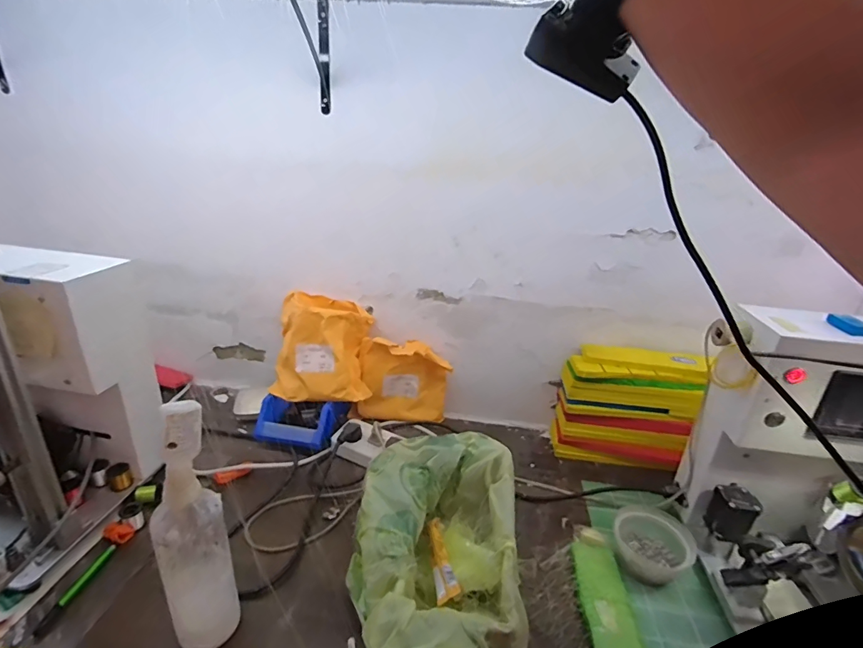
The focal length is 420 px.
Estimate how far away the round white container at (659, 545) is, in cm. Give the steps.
Edge pixels: (614, 546), (696, 546)
Real span ≈ 11.0 cm
Span in the image = 696 − 614 = 82 px
Distance from the camera = focal length × real span ÷ span in the image = 420 × 11.0 ÷ 82 = 56.3 cm
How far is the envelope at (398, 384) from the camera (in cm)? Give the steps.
Edge pixels: (361, 369), (452, 369)
Real span ≈ 17.6 cm
Span in the image = 452 − 361 = 91 px
Distance from the camera = focal length × real span ÷ span in the image = 420 × 17.6 ÷ 91 = 81.2 cm
